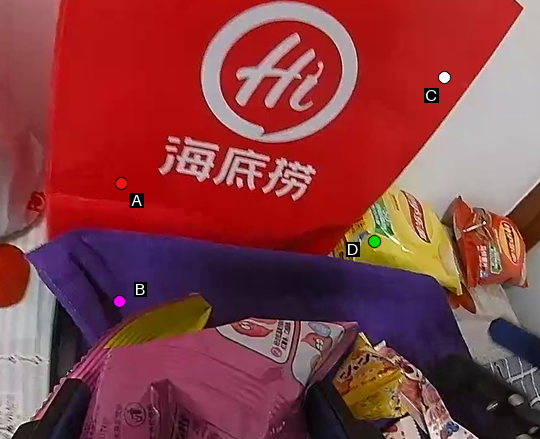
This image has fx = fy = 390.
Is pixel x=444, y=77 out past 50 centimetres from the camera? no
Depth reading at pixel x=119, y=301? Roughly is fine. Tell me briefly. 22 centimetres, roughly.
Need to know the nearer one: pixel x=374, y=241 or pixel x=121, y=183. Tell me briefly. I'd say pixel x=121, y=183.
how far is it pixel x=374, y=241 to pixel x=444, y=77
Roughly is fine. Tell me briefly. About 17 centimetres apart.
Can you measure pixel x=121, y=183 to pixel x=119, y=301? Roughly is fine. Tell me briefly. That's roughly 7 centimetres.
